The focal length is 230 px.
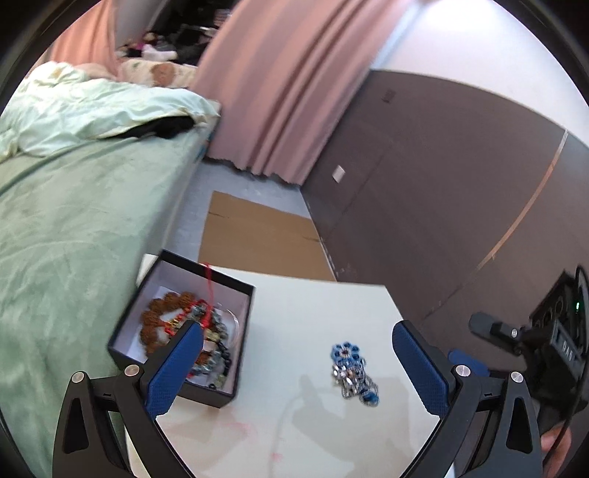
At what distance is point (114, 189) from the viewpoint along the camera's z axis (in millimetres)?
283

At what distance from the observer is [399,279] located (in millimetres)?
803

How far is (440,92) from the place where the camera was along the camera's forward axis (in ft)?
2.228

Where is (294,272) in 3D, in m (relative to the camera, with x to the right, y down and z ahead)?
(-0.007, 0.078, 1.051)

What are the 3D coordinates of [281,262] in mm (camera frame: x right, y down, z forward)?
(-71, 32, 1056)

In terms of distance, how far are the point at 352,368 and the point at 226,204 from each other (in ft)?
3.683

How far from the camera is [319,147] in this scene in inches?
59.52

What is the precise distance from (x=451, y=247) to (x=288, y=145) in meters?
1.249

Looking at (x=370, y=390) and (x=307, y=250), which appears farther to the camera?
(x=307, y=250)

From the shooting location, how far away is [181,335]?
86 millimetres

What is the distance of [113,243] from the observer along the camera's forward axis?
0.223m

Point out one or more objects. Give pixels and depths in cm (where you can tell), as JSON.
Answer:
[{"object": "white table", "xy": [313, 305], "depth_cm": 32.3}, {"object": "black box", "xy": [235, 395]}]

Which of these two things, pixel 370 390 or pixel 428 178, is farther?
pixel 428 178

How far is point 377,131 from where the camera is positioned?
3.475ft

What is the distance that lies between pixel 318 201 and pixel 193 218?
2.697 ft

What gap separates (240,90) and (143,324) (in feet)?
4.842

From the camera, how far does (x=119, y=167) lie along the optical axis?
32.8 cm
